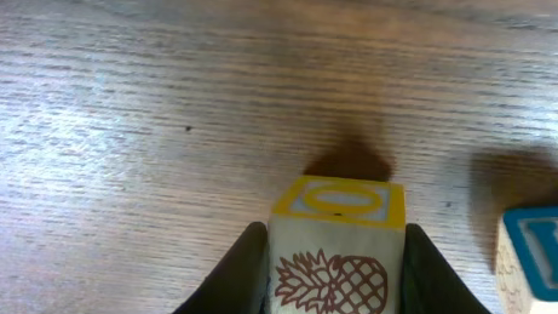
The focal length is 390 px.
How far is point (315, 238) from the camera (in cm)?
8.2
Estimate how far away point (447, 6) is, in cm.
8.9
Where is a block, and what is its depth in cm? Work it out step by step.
Location: (338, 221)
Edge pixels: (270, 247), (402, 249)
Size in pixels = sqrt((402 - 270)^2 + (249 - 247)^2) = 132 px
Physical size ≈ 2.8 cm
Depth = focal length * physical size / size in pixels = 390 * 2.8 / 132 = 8.3 cm
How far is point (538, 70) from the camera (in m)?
0.095
